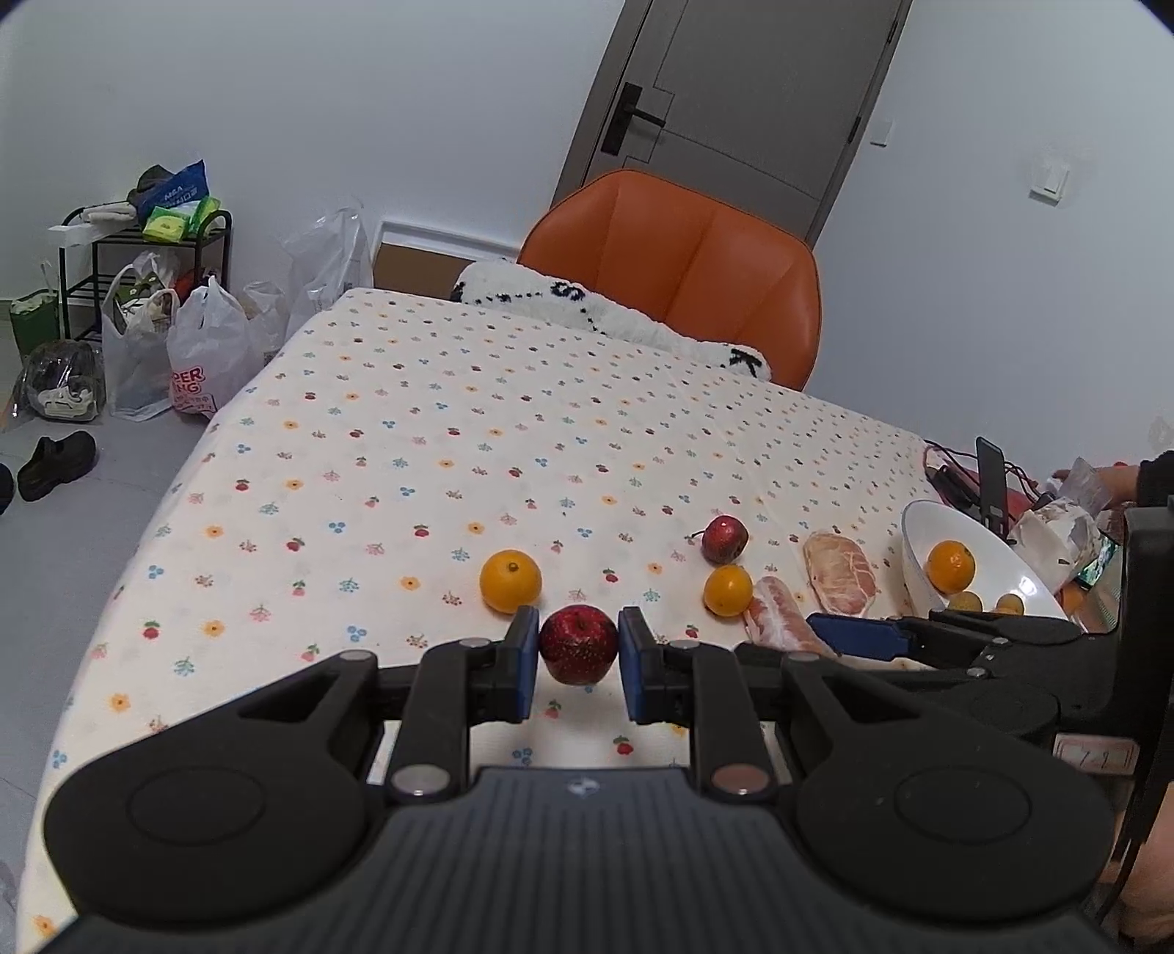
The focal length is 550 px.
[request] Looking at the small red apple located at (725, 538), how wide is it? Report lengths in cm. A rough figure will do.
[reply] 3cm
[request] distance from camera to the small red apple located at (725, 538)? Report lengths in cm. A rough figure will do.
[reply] 28cm
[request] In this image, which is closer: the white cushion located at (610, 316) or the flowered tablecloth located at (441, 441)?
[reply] the flowered tablecloth
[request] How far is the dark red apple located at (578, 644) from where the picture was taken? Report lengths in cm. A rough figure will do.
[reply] 14cm
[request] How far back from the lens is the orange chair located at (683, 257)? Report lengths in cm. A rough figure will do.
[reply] 83cm
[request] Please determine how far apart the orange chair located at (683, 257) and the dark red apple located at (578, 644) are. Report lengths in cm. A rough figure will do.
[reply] 83cm
